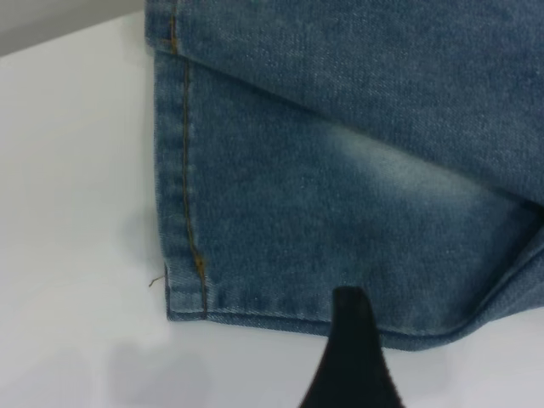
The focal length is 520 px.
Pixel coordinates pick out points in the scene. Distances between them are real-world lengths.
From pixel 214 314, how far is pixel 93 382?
0.195ft

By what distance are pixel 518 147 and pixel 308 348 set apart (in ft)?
0.441

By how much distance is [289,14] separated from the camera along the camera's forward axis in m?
0.239

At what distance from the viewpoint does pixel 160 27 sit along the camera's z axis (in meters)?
0.239

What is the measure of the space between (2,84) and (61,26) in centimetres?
4.2

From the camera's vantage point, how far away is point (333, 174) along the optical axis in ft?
0.806

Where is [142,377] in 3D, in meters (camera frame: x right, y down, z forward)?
(-0.060, 0.074, 0.232)

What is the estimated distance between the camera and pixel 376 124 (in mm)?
240

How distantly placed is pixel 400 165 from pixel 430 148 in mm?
16

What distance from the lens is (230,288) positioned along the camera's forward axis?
0.784 feet

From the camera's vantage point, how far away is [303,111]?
248 millimetres

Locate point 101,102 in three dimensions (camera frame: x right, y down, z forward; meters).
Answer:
(-0.084, -0.051, 0.250)

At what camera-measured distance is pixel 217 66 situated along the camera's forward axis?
238mm

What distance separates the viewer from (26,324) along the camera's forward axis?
0.754 ft

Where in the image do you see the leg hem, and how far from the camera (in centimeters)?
(184, 220), 23.7 centimeters
